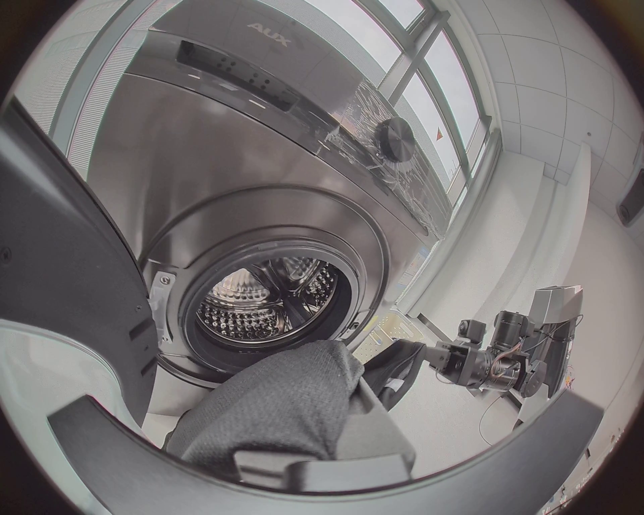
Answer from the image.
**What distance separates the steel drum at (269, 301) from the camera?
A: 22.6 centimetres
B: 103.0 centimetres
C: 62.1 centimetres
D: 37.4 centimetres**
C

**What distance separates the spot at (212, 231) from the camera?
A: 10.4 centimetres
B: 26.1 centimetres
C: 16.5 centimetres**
C

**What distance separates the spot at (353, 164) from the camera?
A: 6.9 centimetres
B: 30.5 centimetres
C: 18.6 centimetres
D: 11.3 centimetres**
C

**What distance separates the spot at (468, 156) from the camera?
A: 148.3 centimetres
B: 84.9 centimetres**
A

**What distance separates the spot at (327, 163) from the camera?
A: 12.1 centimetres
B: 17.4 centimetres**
B

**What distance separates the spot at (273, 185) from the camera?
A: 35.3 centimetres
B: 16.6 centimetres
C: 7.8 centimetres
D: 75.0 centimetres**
B

